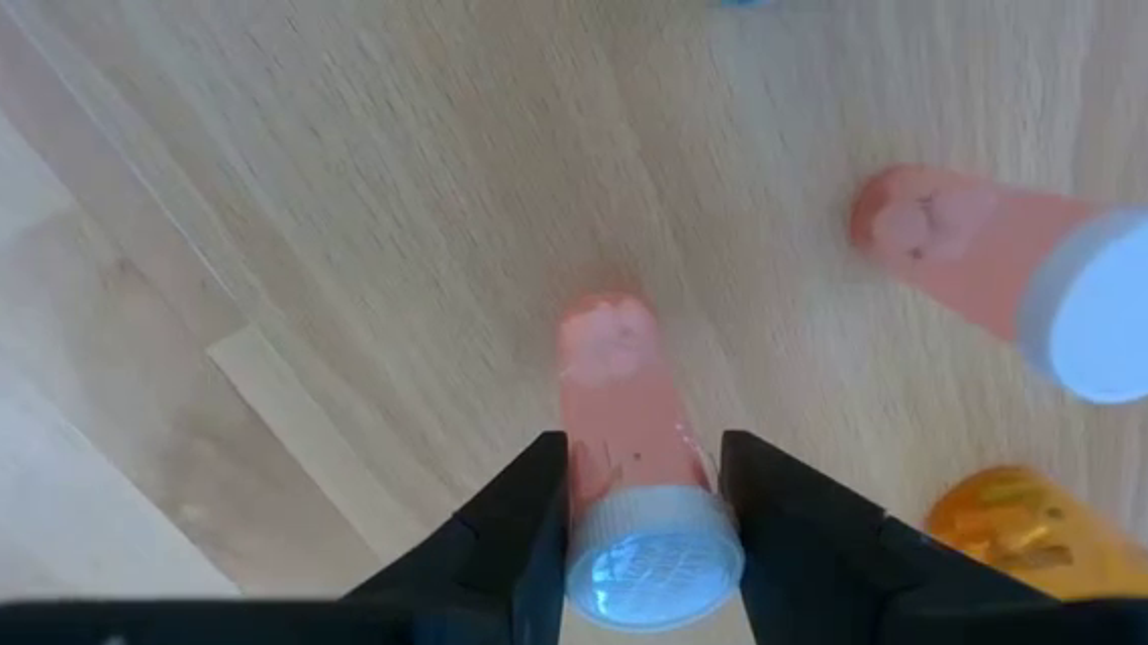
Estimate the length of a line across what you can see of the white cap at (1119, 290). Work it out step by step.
Actual size ~ 2.6 cm
Edge pixels: (1119, 213), (1119, 401)
Size in the image = 401 - 213 = 188 px
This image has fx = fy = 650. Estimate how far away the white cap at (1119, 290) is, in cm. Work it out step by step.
Depth = focal length * actual size / size in the image = 650 * 2.6 / 188 = 9.0 cm
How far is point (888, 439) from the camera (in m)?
0.164
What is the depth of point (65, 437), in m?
0.190
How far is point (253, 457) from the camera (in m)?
0.199
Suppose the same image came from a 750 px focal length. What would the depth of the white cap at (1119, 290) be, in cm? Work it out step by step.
Depth = focal length * actual size / size in the image = 750 * 2.6 / 188 = 10.4 cm
